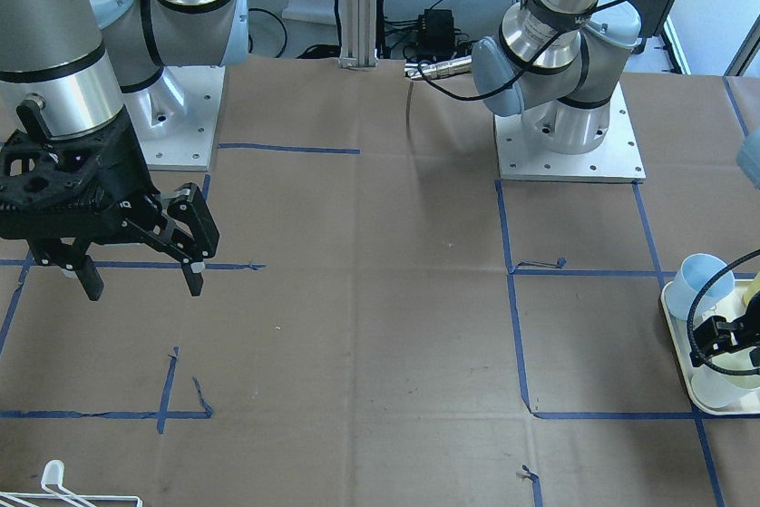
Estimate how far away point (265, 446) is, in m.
0.830
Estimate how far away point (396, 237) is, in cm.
100.6
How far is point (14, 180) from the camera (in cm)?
41.1
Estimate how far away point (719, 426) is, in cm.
87.0
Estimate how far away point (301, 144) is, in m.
1.096
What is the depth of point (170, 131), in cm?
107.0
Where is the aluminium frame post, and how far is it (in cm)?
(358, 7), 108.8 cm
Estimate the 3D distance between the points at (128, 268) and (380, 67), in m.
0.587
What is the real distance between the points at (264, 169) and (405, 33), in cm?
147.8
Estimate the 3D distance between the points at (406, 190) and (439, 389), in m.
0.361
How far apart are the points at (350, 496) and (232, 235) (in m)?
0.452
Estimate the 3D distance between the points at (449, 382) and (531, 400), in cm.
11.5
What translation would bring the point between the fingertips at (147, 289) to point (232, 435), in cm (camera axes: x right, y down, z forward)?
1.1, 18.0, 25.2
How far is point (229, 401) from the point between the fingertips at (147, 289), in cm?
31.0
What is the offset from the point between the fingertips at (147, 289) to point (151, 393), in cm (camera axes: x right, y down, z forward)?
-10.5, 12.6, 27.6
